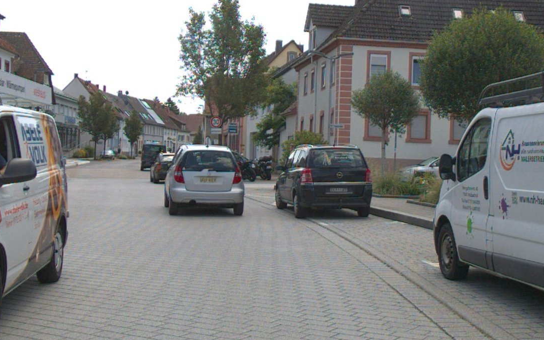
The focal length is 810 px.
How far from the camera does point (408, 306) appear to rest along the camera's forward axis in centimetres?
810

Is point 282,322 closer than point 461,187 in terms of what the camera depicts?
Yes

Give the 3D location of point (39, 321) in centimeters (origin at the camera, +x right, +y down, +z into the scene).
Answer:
(-206, 128, 725)

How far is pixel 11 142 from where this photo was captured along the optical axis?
751cm

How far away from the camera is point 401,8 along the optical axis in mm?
43960

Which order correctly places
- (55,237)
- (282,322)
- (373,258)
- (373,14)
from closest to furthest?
(282,322)
(55,237)
(373,258)
(373,14)

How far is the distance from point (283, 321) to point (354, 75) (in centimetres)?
3561

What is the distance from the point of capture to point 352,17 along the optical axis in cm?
4573

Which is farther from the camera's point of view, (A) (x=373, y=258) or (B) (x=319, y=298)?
(A) (x=373, y=258)

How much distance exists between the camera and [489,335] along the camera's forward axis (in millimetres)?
6811

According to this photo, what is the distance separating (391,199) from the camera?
22.6m

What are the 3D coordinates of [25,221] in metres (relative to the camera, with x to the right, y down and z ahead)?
(-2.27, 0.45, 7.50)

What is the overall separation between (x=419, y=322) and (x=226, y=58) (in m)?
38.0

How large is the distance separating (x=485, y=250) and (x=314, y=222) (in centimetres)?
895

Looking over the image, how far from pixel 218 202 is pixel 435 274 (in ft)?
29.6

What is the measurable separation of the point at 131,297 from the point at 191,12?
37427mm

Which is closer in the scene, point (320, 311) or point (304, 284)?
point (320, 311)

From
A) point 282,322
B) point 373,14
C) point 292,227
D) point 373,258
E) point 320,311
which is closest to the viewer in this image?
point 282,322

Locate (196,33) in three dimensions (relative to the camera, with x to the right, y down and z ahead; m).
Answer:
(-4.15, -7.15, 44.48)

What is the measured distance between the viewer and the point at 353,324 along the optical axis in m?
7.27

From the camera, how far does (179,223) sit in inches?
661

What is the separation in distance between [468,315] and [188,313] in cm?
262

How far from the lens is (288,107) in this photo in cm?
6263
